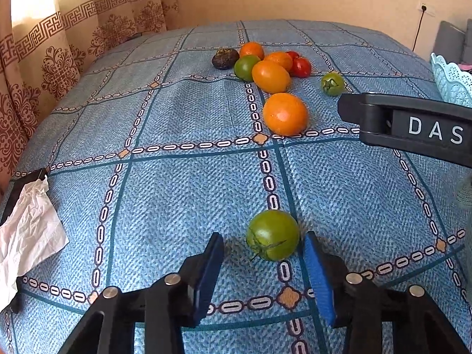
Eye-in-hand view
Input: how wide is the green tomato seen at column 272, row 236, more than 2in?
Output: no
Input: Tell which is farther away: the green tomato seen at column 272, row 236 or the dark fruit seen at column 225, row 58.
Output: the dark fruit
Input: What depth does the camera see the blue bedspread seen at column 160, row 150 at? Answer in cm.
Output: 17.4cm
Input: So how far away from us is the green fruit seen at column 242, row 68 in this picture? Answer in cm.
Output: 23.3cm
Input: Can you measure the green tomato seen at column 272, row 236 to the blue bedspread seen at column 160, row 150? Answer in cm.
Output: 12.7cm
